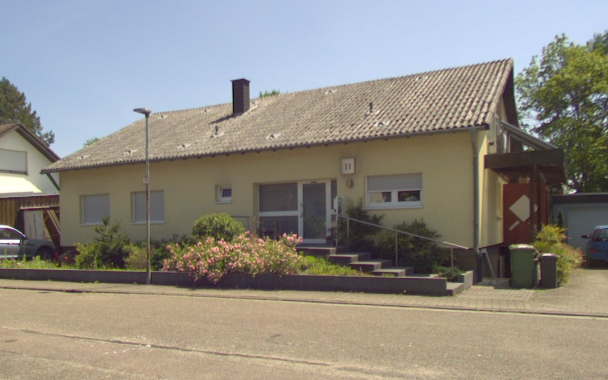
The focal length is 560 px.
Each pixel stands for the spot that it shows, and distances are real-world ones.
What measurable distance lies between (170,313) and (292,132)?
32.9 feet

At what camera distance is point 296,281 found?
45.6ft

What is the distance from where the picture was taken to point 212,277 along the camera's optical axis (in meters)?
14.2

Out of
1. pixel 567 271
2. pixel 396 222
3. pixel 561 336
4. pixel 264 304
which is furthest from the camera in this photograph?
pixel 396 222

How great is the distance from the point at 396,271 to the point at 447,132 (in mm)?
3802

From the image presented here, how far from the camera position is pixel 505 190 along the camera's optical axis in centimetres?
2194

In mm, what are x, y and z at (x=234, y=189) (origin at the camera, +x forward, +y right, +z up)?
(19029, -2376, 24)

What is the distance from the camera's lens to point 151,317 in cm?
1010

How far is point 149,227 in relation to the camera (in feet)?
67.7

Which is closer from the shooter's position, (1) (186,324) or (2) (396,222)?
(1) (186,324)

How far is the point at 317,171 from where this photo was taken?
58.6ft

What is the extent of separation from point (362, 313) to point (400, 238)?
4.74m

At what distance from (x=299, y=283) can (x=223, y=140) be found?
8664 millimetres

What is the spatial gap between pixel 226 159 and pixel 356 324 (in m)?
9.92

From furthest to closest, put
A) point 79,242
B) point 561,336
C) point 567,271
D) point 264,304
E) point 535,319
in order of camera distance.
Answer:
point 79,242, point 567,271, point 264,304, point 535,319, point 561,336

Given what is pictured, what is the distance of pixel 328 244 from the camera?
1749 cm

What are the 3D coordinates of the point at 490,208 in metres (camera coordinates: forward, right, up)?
(18.20, 5.60, -0.60)

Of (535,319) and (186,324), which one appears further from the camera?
(535,319)

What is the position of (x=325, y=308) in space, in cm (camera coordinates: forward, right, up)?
(1198, 43, -246)

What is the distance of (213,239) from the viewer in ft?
52.3

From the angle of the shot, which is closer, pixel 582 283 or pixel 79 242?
pixel 582 283

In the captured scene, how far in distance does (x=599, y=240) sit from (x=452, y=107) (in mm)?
7530

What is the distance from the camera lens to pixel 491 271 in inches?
726
